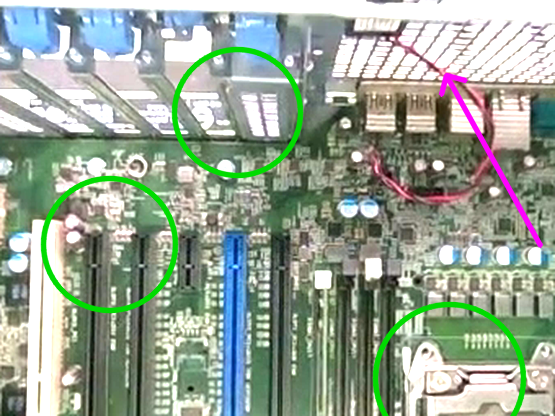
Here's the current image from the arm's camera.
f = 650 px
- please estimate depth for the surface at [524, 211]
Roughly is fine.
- 0.29 m.
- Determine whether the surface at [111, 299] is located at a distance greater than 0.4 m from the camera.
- No.
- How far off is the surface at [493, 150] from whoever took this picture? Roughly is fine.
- 0.30 m.
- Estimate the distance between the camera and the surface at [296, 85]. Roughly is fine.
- 0.20 m.
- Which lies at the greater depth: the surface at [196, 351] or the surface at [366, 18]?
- The surface at [196, 351].
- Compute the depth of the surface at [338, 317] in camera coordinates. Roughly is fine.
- 0.29 m.
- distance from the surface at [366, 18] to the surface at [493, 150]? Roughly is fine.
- 0.17 m.
